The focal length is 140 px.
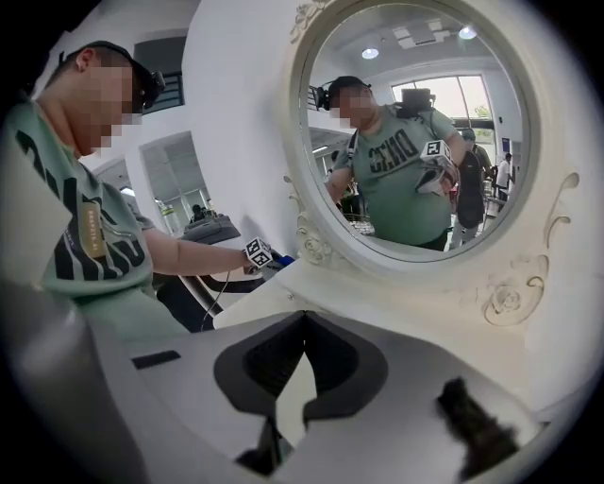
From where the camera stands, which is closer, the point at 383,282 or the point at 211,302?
the point at 383,282

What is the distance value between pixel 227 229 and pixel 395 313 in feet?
2.568

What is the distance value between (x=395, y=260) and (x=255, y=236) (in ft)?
2.747

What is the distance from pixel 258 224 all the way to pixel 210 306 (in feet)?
1.655

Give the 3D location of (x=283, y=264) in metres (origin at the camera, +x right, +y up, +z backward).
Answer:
(-0.091, -0.100, -0.621)

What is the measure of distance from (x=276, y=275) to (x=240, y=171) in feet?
1.925

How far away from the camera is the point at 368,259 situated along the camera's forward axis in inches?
12.73

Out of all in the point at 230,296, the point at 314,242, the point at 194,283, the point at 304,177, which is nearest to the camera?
the point at 304,177

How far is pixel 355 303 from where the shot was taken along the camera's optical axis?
12.87 inches

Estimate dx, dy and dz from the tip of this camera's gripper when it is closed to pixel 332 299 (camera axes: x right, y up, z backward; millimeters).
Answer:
(83, -100, -253)

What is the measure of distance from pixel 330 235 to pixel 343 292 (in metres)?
0.159

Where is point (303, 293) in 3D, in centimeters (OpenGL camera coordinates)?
(-0.2, -15.2, -40.4)

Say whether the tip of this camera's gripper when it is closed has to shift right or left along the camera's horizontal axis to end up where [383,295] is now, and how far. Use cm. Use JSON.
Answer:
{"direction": "right", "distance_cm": 20.9}

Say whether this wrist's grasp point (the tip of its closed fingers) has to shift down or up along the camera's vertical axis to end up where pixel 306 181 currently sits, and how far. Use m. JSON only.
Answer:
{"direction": "up", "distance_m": 0.213}

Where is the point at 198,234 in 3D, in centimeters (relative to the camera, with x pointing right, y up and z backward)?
(-51.2, 3.3, -59.8)

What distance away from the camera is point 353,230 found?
1.207ft

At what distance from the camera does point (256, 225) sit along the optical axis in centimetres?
83.3

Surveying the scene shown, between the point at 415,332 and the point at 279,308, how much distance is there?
1.351 feet

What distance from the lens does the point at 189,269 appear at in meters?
0.369

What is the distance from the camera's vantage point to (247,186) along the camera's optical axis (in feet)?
2.274

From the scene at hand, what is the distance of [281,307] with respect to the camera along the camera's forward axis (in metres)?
0.479

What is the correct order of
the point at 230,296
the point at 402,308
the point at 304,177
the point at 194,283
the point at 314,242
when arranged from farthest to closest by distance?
the point at 230,296
the point at 194,283
the point at 314,242
the point at 304,177
the point at 402,308

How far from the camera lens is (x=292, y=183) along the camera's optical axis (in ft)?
1.289

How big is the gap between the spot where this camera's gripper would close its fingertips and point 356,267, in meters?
0.304

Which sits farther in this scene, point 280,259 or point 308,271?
point 280,259

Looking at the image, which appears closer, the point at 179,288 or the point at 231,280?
the point at 179,288

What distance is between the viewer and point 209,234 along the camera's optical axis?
623mm
